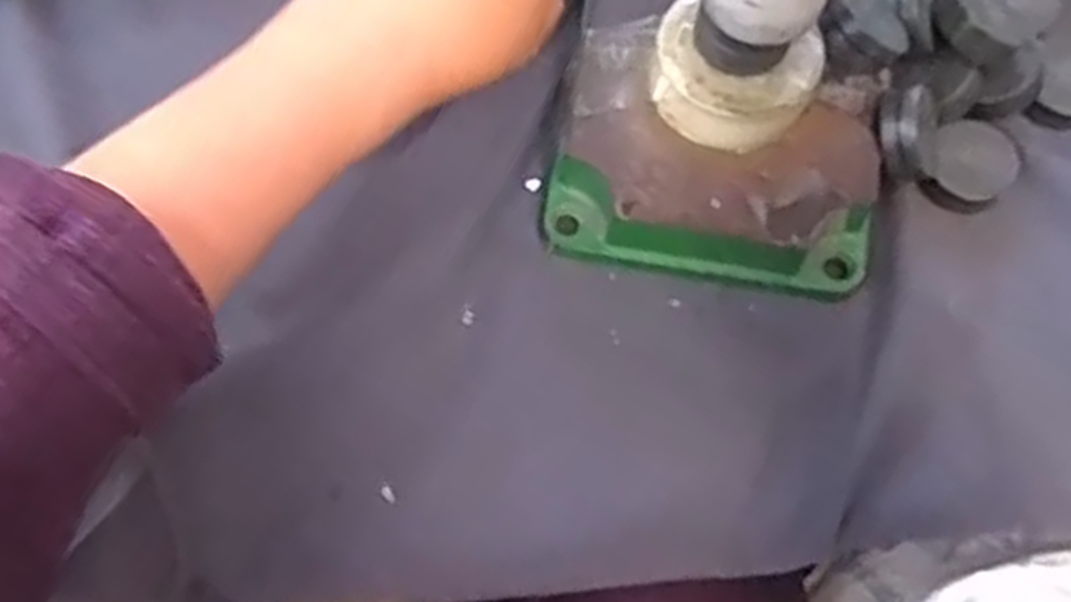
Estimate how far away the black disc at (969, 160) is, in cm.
41.8
